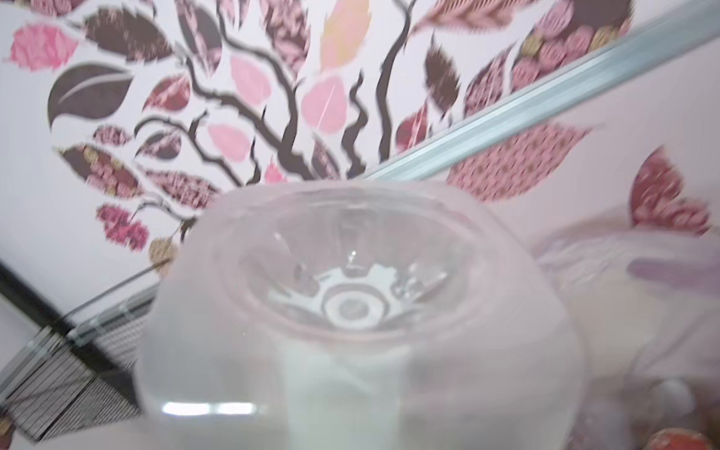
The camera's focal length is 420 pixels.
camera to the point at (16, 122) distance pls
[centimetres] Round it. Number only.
56

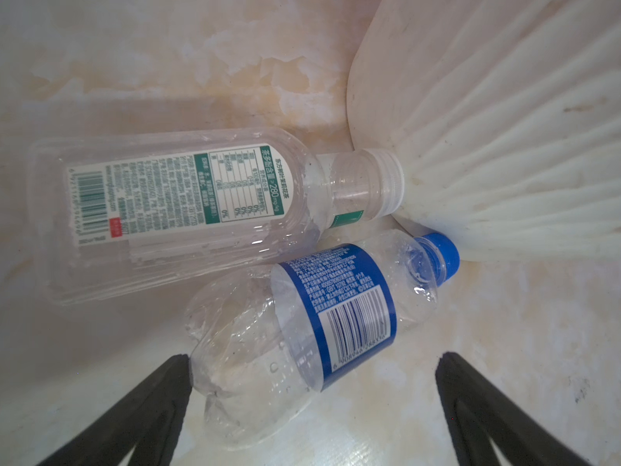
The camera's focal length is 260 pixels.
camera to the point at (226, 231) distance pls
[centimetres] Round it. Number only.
10

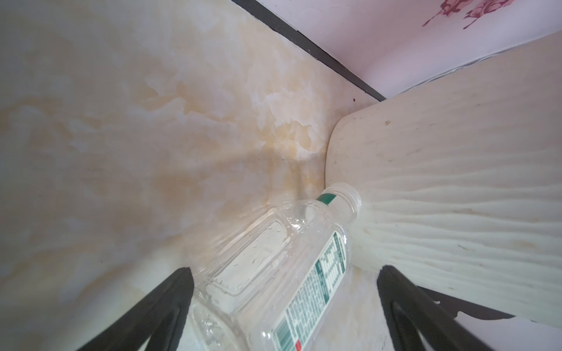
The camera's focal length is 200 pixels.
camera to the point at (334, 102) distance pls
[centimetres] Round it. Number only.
29

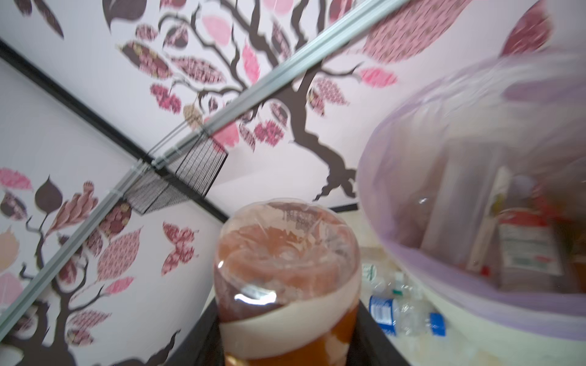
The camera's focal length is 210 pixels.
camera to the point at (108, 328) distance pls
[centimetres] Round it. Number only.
60

